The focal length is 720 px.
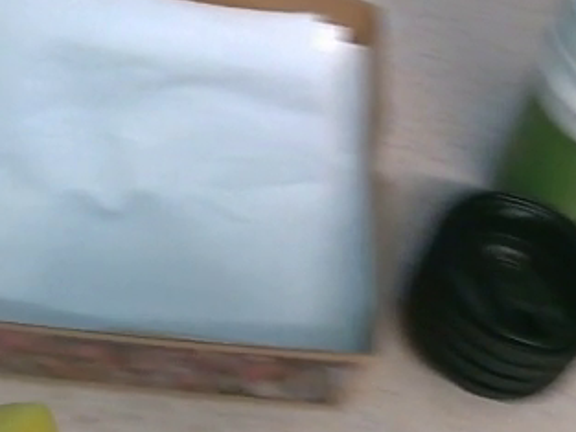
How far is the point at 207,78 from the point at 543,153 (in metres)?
0.174

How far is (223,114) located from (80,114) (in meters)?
0.066

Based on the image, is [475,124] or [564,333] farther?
[475,124]

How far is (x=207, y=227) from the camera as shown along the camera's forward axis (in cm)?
32.6

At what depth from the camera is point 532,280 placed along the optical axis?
12.68 inches

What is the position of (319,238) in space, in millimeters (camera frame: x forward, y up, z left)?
(333, -10, -15)

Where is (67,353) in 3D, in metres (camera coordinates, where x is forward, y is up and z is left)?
(0.280, -0.050, 0.079)

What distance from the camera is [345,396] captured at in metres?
0.304

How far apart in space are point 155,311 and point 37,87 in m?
0.126

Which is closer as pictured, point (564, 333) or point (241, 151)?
point (564, 333)

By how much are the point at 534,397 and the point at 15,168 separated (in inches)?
9.77

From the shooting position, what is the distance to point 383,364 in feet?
1.079

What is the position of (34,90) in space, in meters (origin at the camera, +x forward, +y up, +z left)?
(0.349, 0.058, 0.115)

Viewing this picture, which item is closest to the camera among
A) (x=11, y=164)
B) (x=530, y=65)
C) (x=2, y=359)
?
(x=2, y=359)

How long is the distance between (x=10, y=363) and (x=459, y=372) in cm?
17.7

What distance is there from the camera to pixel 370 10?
39.1 centimetres

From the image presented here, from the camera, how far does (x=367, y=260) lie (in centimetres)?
31.7

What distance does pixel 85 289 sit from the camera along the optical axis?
11.86 inches

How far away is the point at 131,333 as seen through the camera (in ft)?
0.875

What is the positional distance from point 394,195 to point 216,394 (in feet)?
0.483

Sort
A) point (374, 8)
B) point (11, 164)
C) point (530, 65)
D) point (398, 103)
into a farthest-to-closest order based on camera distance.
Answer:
point (530, 65) > point (398, 103) > point (374, 8) > point (11, 164)

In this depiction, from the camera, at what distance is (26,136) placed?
0.334 m

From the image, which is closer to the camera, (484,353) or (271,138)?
(484,353)
